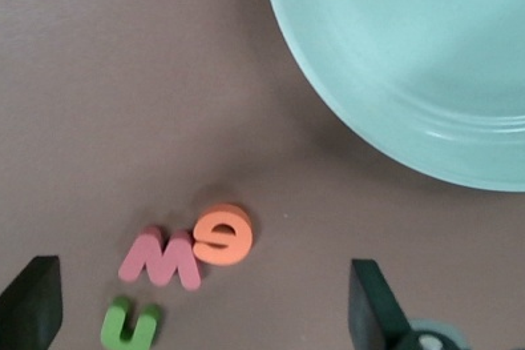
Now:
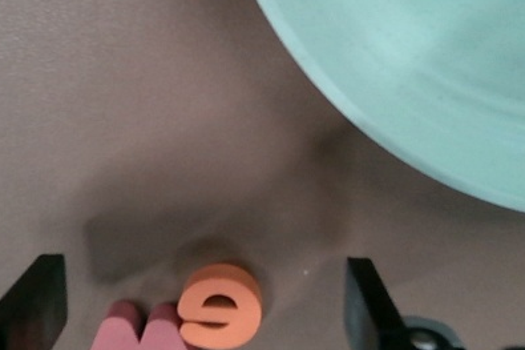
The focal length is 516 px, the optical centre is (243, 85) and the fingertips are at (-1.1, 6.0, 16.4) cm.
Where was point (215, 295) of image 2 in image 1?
[221, 224]
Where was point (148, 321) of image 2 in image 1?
[170, 239]
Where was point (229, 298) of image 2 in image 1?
[230, 227]
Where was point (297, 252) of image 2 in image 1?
[281, 200]
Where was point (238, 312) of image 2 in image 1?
[236, 238]
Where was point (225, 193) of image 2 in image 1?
[236, 154]
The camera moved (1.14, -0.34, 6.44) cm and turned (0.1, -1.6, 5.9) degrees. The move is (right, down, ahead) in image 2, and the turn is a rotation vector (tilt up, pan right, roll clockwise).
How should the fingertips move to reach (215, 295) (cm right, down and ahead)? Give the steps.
In image 1: (221, 224)
Lens distortion: small
Corrected for the turn = (221, 224) rotated by (-0.1, 1.6, -5.9) degrees = (250, 226)
Parallax in y = 226 − 295 = -69 px
Pixels from centre = 226 − 85 = 141 px
Depth = (focal length × move down − pixels from centre × move ahead) / parallax = (516 × (-0.34) − 141 × 6.44) / (-69) = (-175.44 − 908.04) / (-69) = -1083.48 / (-69) = 15.7 cm
Right of the camera = (x − centre x) × depth / focal length = (215 − 243) × 15.7 / 516 = -0.9 cm
Down from the camera = (y − centre y) × depth / focal length = (295 − 85) × 15.7 / 516 = 6.4 cm
Offset = (right, down, depth) − fingertips = (-0.9, 6.4, 15.7) − (-1.1, 6.0, 16.4) = (0.2, 0.4, -0.7) cm
Between the fingers? yes
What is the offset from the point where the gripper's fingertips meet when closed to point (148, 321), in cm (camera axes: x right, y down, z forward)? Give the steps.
In image 1: (170, 239)
Lens distortion: small
Corrected for the turn = (170, 239) rotated by (-0.1, 1.6, -5.9) degrees = (201, 245)
Parallax in y = 245 − 321 = -76 px
Pixels from centre = 245 − 85 = 160 px
Depth = (focal length × move down − pixels from centre × move ahead) / parallax = (516 × (-0.34) − 160 × 6.44) / (-76) = (-175.44 − 1030.4) / (-76) = -1205.84 / (-76) = 15.9 cm
Right of the camera = (x − centre x) × depth / focal length = (148 − 243) × 15.9 / 516 = -2.9 cm
Down from the camera = (y − centre y) × depth / focal length = (321 − 85) × 15.9 / 516 = 7.3 cm
Offset = (right, down, depth) − fingertips = (-2.9, 7.3, 15.9) − (-1.1, 6.0, 16.4) = (-1.8, 1.3, -0.5) cm
Between the fingers? maybe
